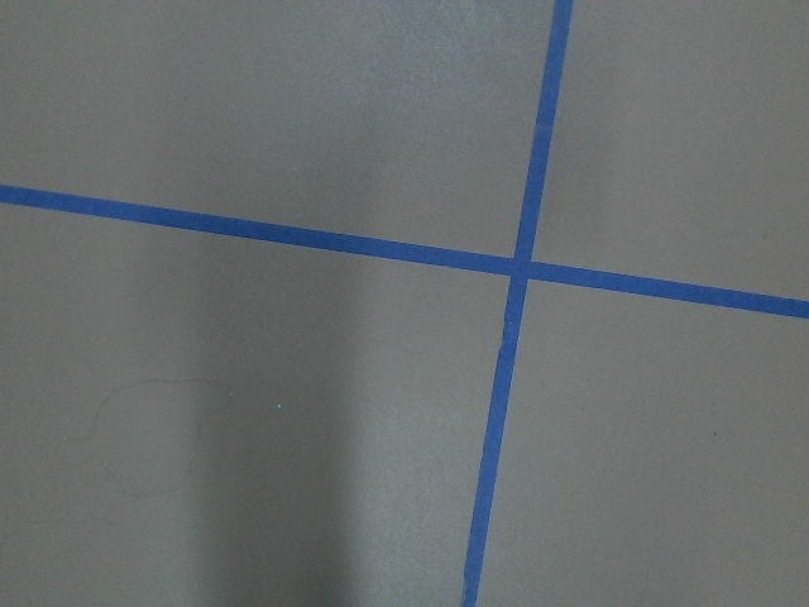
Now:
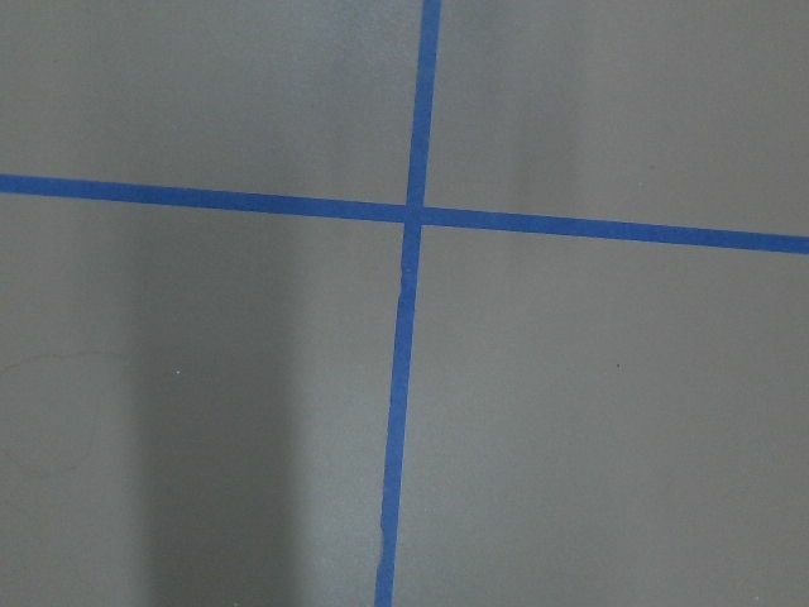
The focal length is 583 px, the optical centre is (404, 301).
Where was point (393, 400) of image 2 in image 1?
[486, 450]
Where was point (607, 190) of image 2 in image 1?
[717, 256]
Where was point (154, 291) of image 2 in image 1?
[263, 326]
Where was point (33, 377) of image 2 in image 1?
[140, 400]
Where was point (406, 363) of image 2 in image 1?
[501, 414]
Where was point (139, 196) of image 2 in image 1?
[256, 234]
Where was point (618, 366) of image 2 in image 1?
[716, 433]
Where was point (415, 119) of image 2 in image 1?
[529, 175]
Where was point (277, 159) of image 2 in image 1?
[391, 206]
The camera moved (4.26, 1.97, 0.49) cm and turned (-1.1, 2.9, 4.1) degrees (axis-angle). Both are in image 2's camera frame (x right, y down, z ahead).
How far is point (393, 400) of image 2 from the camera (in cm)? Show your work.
Match in image 1: (486, 450)
Lens distortion: small
Without the rotation = (486, 450) rotated by (1.1, -2.9, -4.1) degrees = (466, 432)
Parallax in x = 466 - 393 = 73 px
Pixels from centre = 466 - 404 = 62 px
Depth = (focal length × move right - pixels from centre × move ahead) / parallax = (583 × 4.26 - 62 × 0.49) / 73 = (2483.58 - 30.38) / 73 = 2453.2 / 73 = 33.6 cm
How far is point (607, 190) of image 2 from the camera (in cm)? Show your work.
Match in image 1: (717, 256)
Lens distortion: small
Without the rotation = (717, 256) rotated by (1.1, -2.9, -4.1) degrees = (676, 225)
Parallax in x = 676 - 607 = 69 px
Pixels from centre = 676 - 404 = 272 px
Depth = (focal length × move right - pixels from centre × move ahead) / parallax = (583 × 4.26 - 272 × 0.49) / 69 = (2483.58 - 133.28) / 69 = 2350.3 / 69 = 34.1 cm
